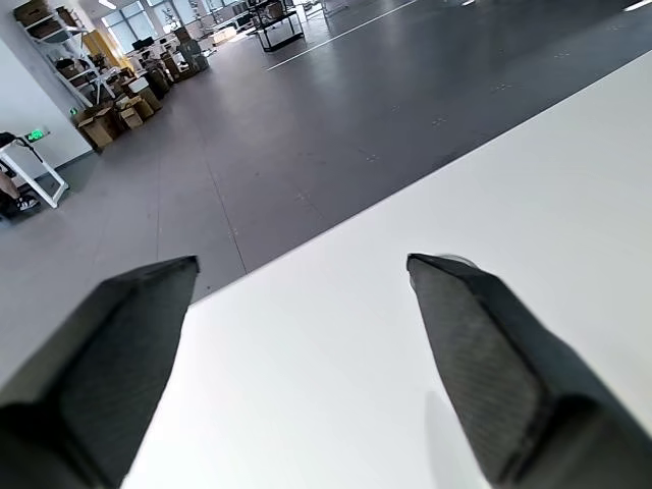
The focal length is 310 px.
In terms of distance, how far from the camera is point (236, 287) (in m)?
0.398

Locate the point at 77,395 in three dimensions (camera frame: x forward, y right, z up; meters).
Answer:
(0.052, -0.042, -0.023)

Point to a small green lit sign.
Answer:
(36, 133)

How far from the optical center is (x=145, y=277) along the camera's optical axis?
73 millimetres

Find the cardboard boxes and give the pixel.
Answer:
(101, 123)

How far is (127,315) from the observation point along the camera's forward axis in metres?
0.064

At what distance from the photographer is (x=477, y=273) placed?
0.229 feet

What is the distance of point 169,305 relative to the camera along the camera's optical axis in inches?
3.23

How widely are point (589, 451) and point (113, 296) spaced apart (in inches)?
3.52

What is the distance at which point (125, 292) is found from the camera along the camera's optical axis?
0.217ft

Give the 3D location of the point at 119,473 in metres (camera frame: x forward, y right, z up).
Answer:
(0.062, -0.041, -0.043)

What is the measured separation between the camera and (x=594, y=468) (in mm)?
46

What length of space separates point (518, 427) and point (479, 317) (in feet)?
0.065

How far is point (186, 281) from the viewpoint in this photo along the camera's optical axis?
9.2cm

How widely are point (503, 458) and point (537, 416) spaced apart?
1.5 cm
